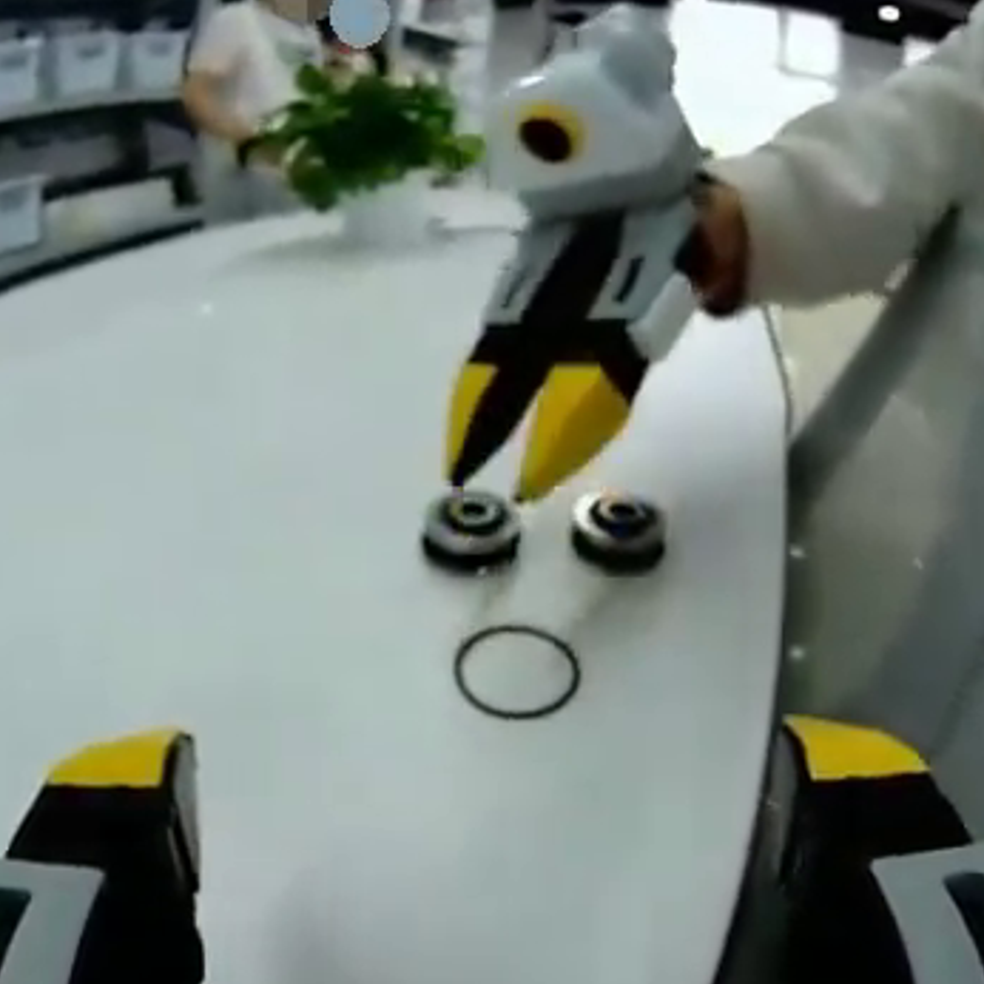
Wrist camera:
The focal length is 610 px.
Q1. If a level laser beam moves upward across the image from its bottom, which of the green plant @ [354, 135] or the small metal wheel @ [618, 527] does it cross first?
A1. the small metal wheel

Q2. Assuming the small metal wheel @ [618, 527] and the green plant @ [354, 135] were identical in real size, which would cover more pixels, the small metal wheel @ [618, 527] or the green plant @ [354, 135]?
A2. the small metal wheel

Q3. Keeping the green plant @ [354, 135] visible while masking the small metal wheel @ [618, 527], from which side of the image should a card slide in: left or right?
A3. right

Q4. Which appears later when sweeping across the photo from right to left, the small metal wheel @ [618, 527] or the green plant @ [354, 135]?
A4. the green plant

